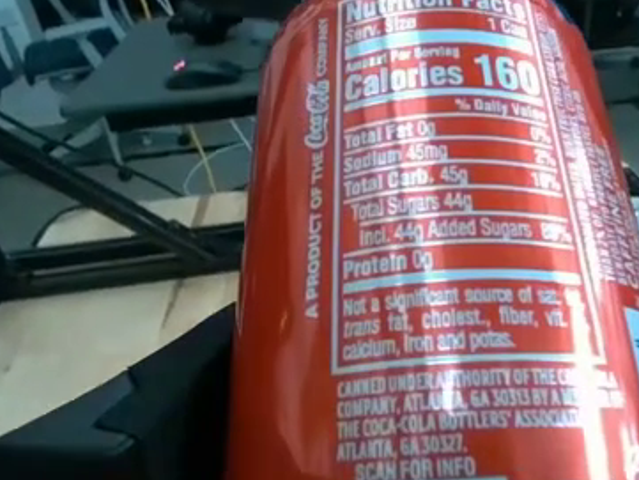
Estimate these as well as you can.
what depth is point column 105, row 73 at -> 1099 millimetres.
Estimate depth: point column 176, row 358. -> 81 millimetres.
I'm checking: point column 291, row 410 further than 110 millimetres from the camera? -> No.
